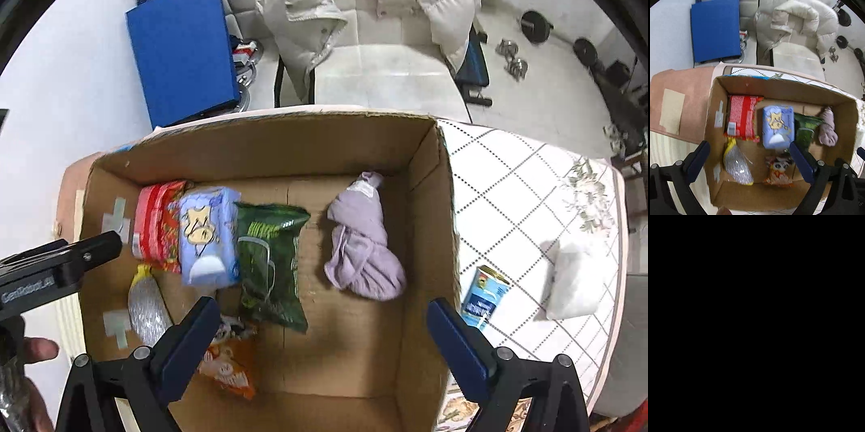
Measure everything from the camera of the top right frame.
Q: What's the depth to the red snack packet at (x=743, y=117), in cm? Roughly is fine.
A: approximately 21 cm
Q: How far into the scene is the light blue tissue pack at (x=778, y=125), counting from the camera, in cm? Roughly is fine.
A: approximately 22 cm
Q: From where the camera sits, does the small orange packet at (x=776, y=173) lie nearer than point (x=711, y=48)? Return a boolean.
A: true
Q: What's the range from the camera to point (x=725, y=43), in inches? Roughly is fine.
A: approximately 19 in
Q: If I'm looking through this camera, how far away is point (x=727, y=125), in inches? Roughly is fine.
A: approximately 8 in
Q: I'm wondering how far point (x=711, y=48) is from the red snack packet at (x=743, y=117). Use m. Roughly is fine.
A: approximately 0.53 m
